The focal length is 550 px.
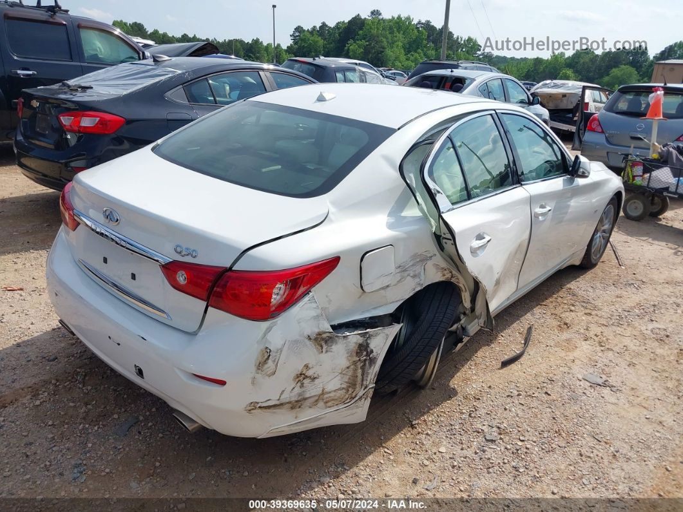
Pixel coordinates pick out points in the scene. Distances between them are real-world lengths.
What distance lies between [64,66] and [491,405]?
22.8 ft

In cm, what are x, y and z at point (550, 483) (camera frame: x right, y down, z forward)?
(97, 106, 254)

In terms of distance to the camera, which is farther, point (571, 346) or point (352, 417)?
point (571, 346)

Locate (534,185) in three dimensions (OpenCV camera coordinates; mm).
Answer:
(1282, -467, 3623)

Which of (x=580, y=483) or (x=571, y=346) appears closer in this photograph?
(x=580, y=483)

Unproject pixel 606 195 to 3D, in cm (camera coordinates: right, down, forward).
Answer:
(227, -52, 468)

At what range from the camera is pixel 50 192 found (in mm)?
6328

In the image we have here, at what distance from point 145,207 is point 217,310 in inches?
22.6

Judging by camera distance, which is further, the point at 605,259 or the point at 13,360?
the point at 605,259

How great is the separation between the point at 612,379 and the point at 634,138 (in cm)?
570

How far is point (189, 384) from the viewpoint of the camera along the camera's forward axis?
209 centimetres

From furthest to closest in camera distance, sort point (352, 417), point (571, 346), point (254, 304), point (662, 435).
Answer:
point (571, 346)
point (662, 435)
point (352, 417)
point (254, 304)

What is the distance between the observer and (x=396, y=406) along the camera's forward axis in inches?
118

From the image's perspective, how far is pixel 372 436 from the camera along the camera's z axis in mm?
2760

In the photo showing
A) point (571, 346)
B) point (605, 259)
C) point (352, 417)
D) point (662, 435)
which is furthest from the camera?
point (605, 259)

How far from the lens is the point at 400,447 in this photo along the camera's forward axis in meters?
2.70

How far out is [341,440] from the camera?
271 cm

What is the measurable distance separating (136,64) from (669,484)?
5.82 m

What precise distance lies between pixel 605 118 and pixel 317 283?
7.69m

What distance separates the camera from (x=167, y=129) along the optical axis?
505 centimetres

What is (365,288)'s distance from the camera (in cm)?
231

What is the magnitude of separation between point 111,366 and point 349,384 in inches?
42.6

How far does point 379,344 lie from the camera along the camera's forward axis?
2406 millimetres
